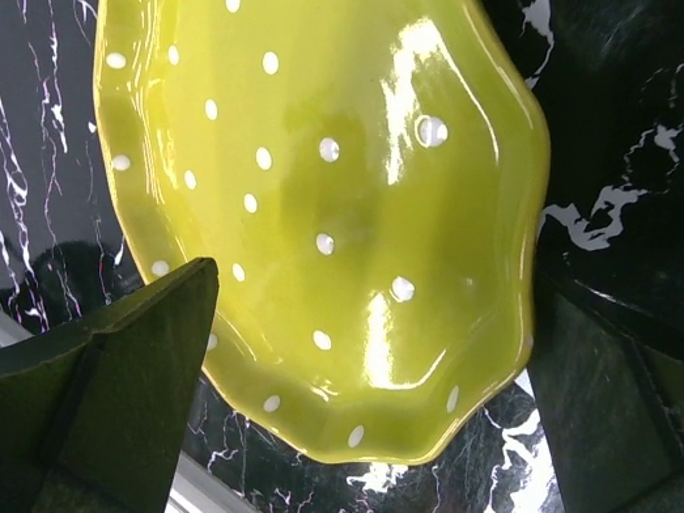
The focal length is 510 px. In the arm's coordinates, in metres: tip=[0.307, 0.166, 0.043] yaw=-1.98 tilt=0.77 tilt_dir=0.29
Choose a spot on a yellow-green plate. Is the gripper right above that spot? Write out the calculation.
Yellow-green plate: pixel (319, 121)
Going straight down, the gripper lands at: (381, 257)
Gap right in the picture: about -0.024 m
Gap up in the picture: about 0.040 m
Picture right, in the arm's axes = (cos(yaw), sin(yaw)) = (cos(-1.98), sin(-1.98)) = (-0.398, -0.917)
Picture up, in the arm's axes = (-sin(yaw), cos(yaw)) = (0.917, -0.398)
Move = gap right * picture right + gap up * picture up = -0.024 * (-0.398, -0.917) + 0.040 * (0.917, -0.398) = (0.046, 0.006) m
New position = tip + move = (0.307, 0.166) + (0.046, 0.006) = (0.353, 0.172) m
Length of the move = sqrt(0.046^2 + 0.006^2) = 0.046 m
Lined up (within 0.02 m)? 0.046 >= 0.02, so no
